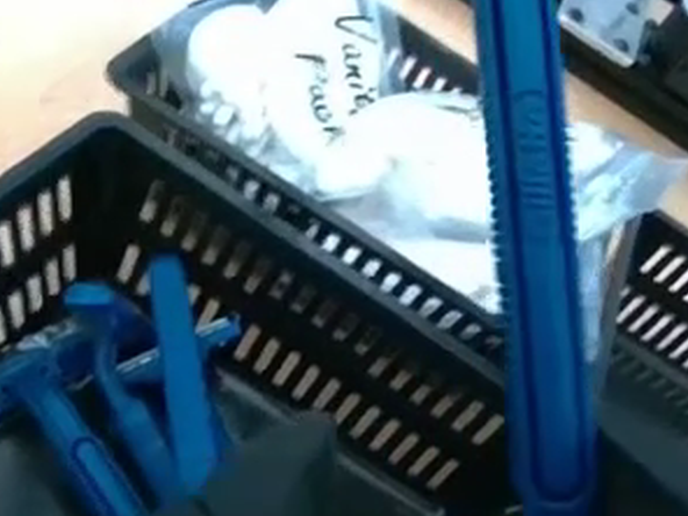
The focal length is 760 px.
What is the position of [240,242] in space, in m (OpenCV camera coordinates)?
(-0.027, -0.004, 0.199)

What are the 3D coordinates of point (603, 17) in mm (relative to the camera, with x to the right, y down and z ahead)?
(146, -135, 423)

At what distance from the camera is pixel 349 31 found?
0.26 metres

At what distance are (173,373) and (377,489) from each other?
72 mm

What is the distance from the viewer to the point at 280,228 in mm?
194

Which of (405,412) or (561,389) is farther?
(405,412)

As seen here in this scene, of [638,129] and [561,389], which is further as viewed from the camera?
[638,129]

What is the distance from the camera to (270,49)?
235 mm

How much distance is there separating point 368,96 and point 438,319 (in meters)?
0.09

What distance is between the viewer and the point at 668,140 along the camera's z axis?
16.41 inches

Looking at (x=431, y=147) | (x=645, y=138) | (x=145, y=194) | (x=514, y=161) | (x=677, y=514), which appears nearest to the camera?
(x=677, y=514)

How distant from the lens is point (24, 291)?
0.19 meters

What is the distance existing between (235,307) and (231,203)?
0.03m

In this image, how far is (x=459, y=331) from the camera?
21.1cm

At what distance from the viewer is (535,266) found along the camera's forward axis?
9.2 cm

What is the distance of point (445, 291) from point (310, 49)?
93 millimetres

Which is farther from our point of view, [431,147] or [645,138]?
[645,138]

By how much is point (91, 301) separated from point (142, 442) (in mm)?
40

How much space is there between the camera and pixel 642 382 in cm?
28.8

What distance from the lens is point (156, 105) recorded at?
208mm

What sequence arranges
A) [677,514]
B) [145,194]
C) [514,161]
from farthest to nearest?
[145,194] > [514,161] > [677,514]

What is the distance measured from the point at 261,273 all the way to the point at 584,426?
12.4 cm

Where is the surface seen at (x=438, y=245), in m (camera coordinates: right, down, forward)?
(0.027, -0.003, 0.214)
